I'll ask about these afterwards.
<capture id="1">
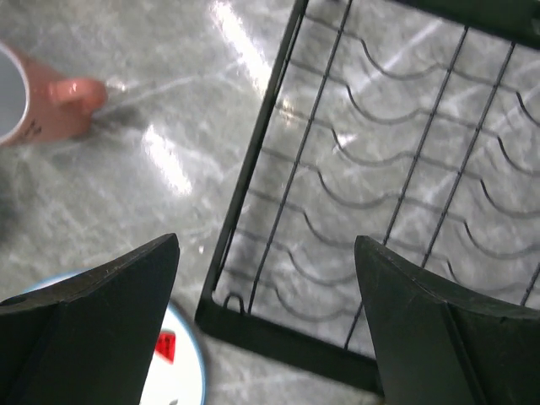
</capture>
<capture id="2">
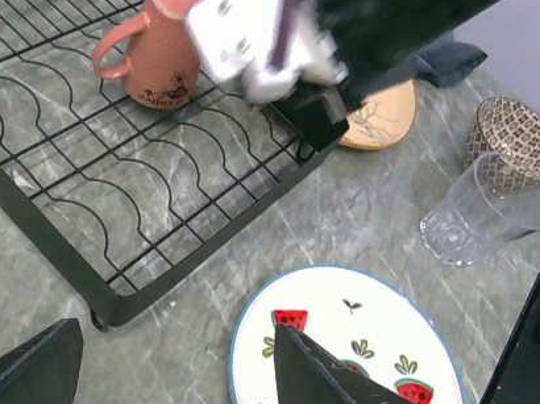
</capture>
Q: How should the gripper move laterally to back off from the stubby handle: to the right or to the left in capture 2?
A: right
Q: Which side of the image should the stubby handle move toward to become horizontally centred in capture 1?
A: right
